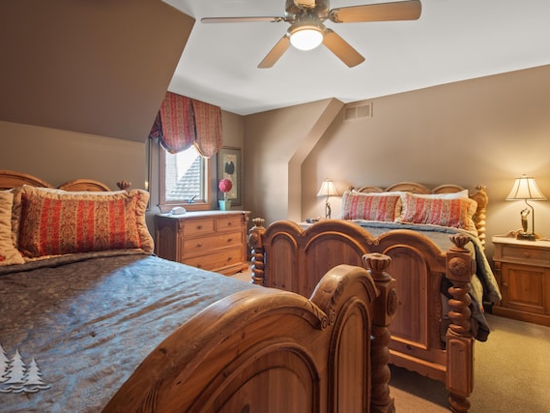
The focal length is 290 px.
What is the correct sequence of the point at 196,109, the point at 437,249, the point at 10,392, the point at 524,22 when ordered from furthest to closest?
the point at 196,109, the point at 524,22, the point at 437,249, the point at 10,392

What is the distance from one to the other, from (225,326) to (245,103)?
4.07 m

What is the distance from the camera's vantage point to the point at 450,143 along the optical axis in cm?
341

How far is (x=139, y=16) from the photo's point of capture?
1.82 metres

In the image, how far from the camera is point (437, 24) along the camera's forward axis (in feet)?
7.35

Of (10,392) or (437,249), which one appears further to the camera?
(437,249)

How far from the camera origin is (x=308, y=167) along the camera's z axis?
177 inches

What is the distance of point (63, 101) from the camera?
197cm

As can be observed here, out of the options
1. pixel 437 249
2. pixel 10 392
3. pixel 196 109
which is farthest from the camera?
pixel 196 109

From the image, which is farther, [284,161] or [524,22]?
[284,161]

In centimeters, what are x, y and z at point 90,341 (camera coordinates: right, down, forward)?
(-49, 36, 74)

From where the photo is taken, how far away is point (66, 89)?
1938 millimetres

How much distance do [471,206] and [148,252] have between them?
2.93 metres

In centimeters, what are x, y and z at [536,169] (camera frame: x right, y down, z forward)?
(263, -37, 297)

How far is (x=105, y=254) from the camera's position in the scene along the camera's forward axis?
160cm

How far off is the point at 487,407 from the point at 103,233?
2326 millimetres

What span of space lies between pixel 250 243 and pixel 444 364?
138 centimetres

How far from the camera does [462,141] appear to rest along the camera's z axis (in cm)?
334

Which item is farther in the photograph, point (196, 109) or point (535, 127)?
point (196, 109)

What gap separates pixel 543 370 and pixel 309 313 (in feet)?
7.42

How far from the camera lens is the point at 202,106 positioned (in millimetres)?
3960

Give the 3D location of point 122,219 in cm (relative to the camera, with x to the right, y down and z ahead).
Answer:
(-95, 8, 173)

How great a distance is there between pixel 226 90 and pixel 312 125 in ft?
4.12
